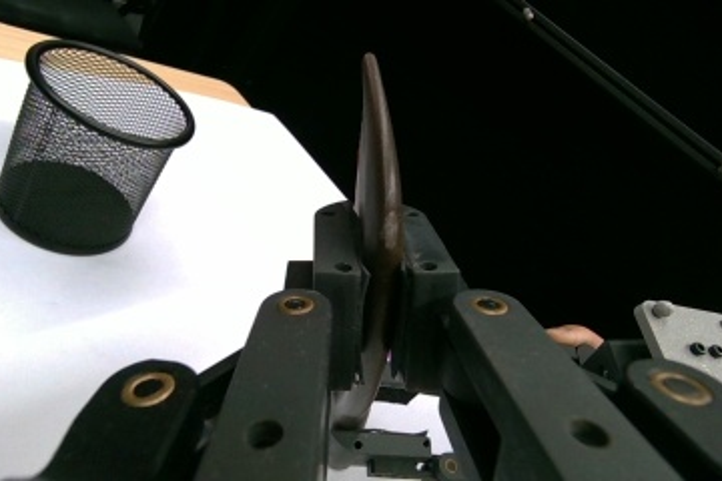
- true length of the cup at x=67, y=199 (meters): 0.126
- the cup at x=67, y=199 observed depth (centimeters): 24.6
